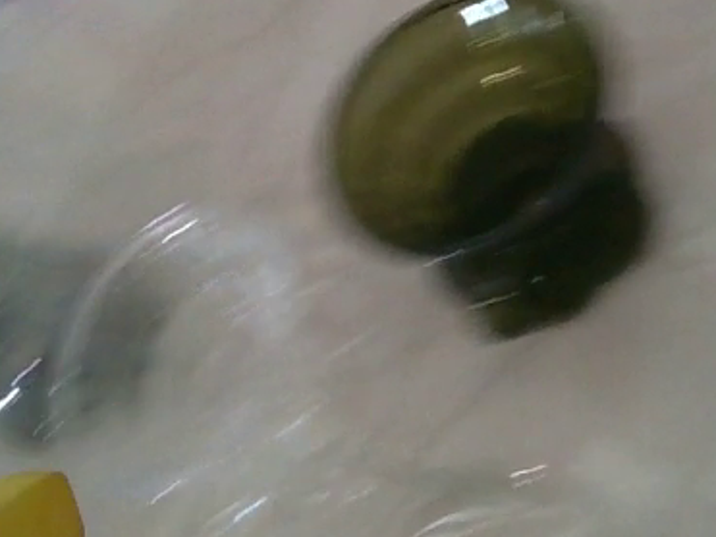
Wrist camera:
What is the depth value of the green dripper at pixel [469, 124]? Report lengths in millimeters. I'd say 284 mm.
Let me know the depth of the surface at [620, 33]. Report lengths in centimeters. Estimated at 32.0 cm.
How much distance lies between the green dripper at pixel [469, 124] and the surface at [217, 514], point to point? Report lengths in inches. Best guess: 7.8 in.
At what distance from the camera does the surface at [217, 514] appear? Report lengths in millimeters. Its depth is about 340 mm.
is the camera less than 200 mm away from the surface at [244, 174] no
